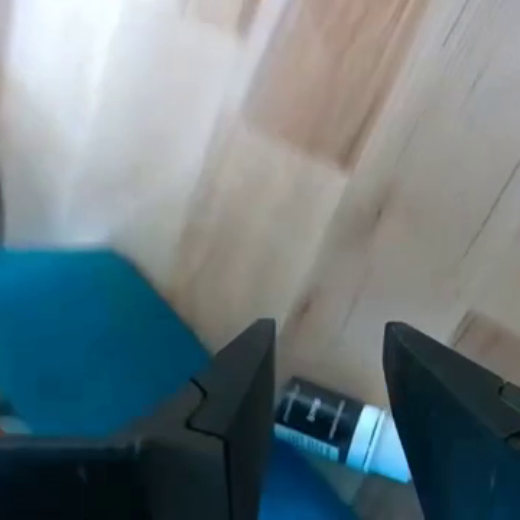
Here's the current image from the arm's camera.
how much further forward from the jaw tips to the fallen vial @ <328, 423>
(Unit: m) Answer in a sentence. Counting only the direction the gripper points, the fallen vial @ <328, 423> is ahead of the jaw tips by 0.011 m.
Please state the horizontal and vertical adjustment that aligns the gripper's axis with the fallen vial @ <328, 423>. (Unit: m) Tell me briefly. Move 0.001 m left and 0.031 m down.
